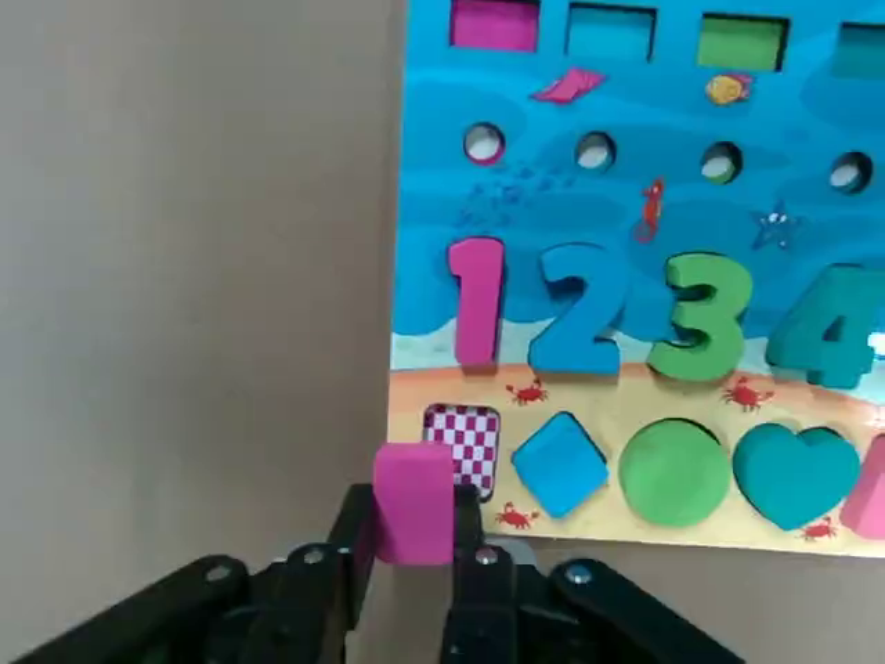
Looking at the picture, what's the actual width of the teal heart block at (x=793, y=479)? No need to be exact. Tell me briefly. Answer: Just about 36 mm.
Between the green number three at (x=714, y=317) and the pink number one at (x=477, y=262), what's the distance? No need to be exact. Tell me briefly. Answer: Around 71 mm.
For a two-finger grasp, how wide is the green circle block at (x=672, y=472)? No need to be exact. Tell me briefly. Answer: Close to 33 mm.
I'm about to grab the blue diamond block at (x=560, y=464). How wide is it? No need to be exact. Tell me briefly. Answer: Around 25 mm, I'd say.
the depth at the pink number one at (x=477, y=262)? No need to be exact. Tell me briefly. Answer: Somewhere near 153 mm.
